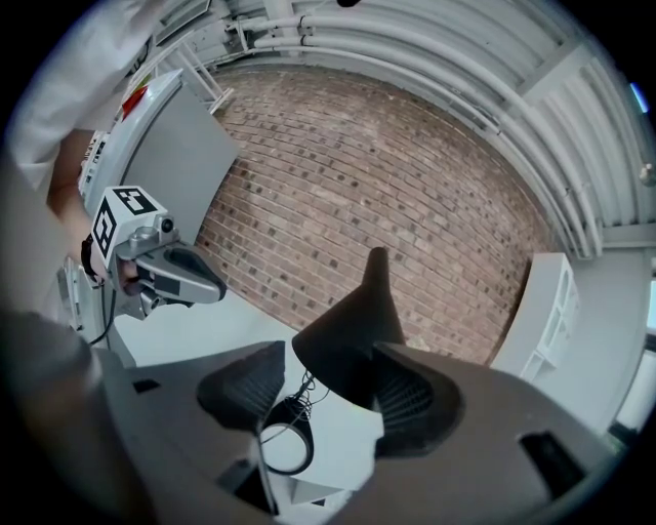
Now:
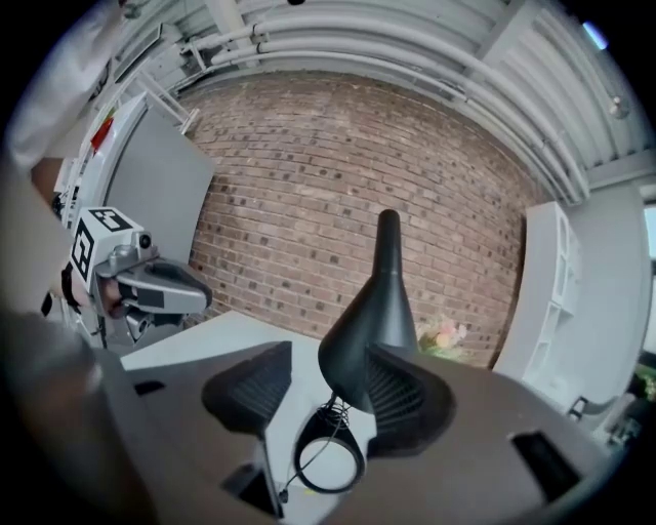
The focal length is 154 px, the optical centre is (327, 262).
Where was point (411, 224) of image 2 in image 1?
[415, 245]
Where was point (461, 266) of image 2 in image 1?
[455, 295]
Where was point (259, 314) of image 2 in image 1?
[253, 298]
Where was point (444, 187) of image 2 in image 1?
[456, 215]
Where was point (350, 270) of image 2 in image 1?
[346, 276]
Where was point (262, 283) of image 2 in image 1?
[262, 271]
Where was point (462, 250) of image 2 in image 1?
[460, 281]
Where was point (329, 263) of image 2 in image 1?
[328, 265]
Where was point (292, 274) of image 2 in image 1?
[291, 269]
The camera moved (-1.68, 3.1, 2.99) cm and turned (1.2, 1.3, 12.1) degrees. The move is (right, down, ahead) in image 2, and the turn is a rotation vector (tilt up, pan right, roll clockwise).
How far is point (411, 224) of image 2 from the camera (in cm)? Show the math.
In image 1: (415, 245)
Lens distortion: too large to triangulate
Depth by eye ≈ 72.4 cm
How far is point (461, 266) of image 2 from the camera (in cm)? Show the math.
In image 1: (455, 295)
Lens distortion: too large to triangulate
Depth by eye ≈ 72.1 cm
